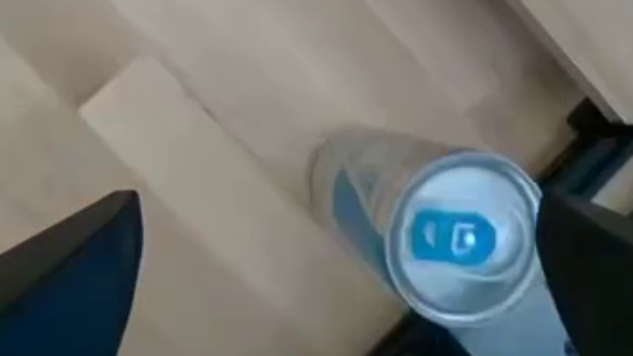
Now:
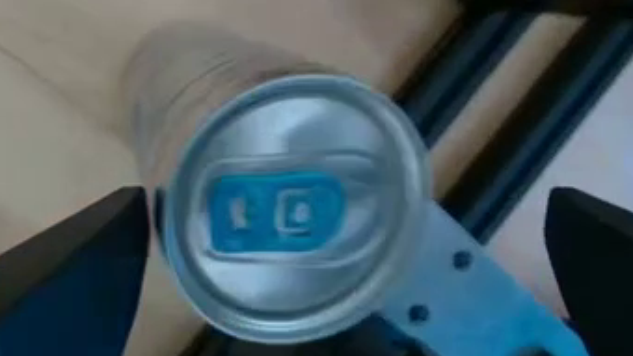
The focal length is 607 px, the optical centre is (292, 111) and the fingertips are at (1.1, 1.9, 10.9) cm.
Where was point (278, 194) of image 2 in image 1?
[455, 226]
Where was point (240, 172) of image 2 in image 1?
[434, 208]
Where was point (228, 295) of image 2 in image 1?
[419, 292]
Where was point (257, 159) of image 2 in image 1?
[446, 202]
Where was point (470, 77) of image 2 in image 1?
[587, 185]
